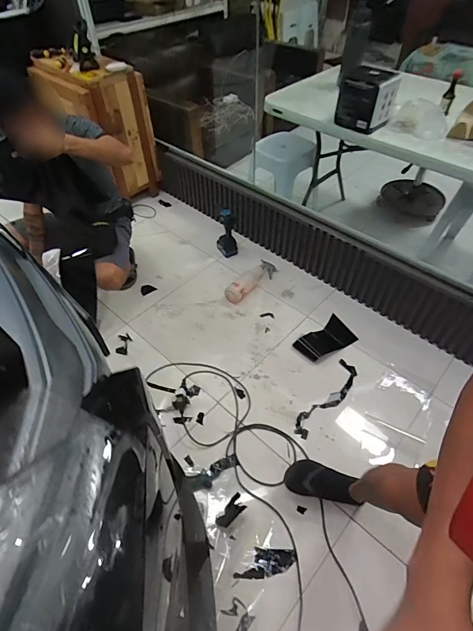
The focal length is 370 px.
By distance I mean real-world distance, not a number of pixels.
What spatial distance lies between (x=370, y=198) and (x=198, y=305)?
129.4cm

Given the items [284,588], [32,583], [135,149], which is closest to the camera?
[32,583]

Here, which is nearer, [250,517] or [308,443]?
[250,517]

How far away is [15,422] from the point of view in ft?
1.177

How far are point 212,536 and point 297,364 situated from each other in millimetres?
704

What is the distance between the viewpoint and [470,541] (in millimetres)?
131

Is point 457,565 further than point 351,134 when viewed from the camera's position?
No

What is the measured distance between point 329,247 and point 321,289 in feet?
0.707

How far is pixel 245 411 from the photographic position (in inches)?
54.99

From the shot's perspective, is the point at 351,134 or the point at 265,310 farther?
the point at 265,310

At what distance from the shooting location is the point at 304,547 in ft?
3.692

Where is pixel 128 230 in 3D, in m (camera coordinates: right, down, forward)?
(-0.504, -0.397, 1.710)

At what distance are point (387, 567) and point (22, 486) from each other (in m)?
1.138

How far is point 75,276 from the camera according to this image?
1.484 metres

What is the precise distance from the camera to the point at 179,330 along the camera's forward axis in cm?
162.4

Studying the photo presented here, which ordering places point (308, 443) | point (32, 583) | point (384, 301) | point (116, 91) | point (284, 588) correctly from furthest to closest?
1. point (116, 91)
2. point (384, 301)
3. point (308, 443)
4. point (284, 588)
5. point (32, 583)

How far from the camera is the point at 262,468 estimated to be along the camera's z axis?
1.269 m

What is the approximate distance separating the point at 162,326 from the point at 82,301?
350 mm

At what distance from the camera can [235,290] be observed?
1.710 m

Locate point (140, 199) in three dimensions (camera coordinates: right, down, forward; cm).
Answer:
(-59.2, -71.6, 225.8)

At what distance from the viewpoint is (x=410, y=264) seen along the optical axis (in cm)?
147.0

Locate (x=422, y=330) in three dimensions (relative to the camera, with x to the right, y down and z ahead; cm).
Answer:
(79.3, 6.3, 156.0)

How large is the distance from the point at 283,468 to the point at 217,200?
4.675ft
